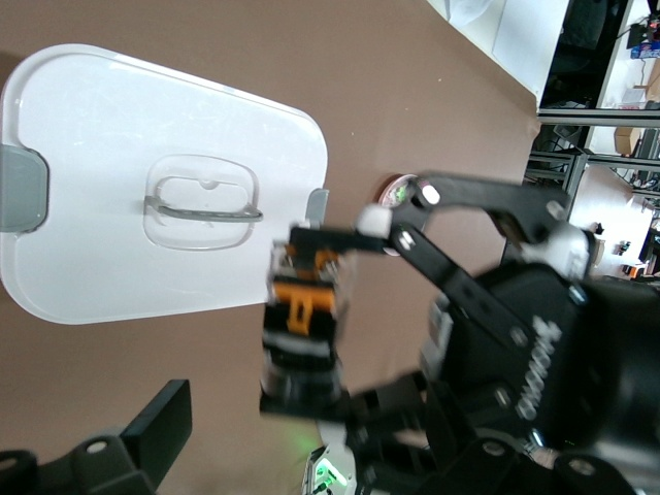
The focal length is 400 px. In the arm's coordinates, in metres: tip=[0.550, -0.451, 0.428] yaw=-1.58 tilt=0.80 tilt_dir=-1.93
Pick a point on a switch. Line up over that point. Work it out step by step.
Switch: pixel (301, 323)
Where the gripper would land: (290, 389)
Error right in the picture ~ 0.008 m
Error up in the picture ~ 0.029 m
Picture right, in the arm's axes = (cos(yaw), sin(yaw)) = (cos(-1.58), sin(-1.58)) = (-0.009, -1.000)
Picture up, in the arm's axes = (-sin(yaw), cos(yaw)) = (1.000, -0.009)
Move = error right * picture right + error up * picture up = 0.008 * (-0.009, -1.000) + 0.029 * (1.000, -0.009) = (0.029, -0.008) m
Target = tip + move = (0.550, -0.451) + (0.029, -0.008) = (0.579, -0.459) m
Distance to move = sqrt(0.029**2 + (-0.008)**2) = 0.030 m
Lined up to begin with (within 0.02 m)? 0.030 >= 0.02, so no
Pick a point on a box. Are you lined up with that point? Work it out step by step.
Box: pixel (125, 259)
Where the gripper would land: (290, 389)
Error right in the picture ~ 0.015 m (measured in the arm's xy plane; from this camera angle, the point appears left of the landing spot)
Error up in the picture ~ -0.013 m (measured in the arm's xy plane; from this camera angle, the point appears above the landing spot)
Picture right, in the arm's axes = (cos(yaw), sin(yaw)) = (cos(-1.58), sin(-1.58)) = (-0.009, -1.000)
Picture up, in the arm's axes = (-sin(yaw), cos(yaw)) = (1.000, -0.009)
Move = error right * picture right + error up * picture up = 0.015 * (-0.009, -1.000) + (-0.013) * (1.000, -0.009) = (-0.013, -0.015) m
Target = tip + move = (0.550, -0.451) + (-0.013, -0.015) = (0.537, -0.466) m
Distance to move = sqrt((-0.013)**2 + (-0.015)**2) = 0.01985 m
Lined up (within 0.02 m)? 0.01985 < 0.02, so yes
